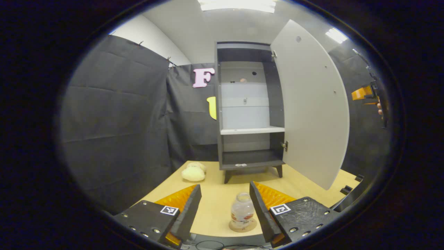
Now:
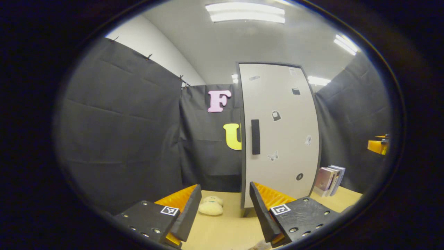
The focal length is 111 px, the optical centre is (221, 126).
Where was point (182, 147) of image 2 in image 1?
[169, 119]
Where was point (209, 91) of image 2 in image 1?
[194, 69]
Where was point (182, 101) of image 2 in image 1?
[169, 78]
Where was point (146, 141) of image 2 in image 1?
[136, 114]
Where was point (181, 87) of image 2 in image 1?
[168, 67]
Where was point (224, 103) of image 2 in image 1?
[208, 79]
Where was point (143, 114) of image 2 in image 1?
[134, 90]
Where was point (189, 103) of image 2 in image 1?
[175, 80]
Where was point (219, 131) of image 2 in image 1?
[202, 103]
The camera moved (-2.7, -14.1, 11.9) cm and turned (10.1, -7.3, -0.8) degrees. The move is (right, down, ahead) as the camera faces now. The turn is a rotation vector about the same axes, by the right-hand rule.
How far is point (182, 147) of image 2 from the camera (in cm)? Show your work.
Match in image 1: (169, 119)
Lens distortion: too large to triangulate
Depth by eye ≈ 121.0 cm
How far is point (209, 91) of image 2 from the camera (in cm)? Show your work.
Match in image 1: (194, 69)
Lens distortion: too large to triangulate
Depth by eye ≈ 140.1 cm
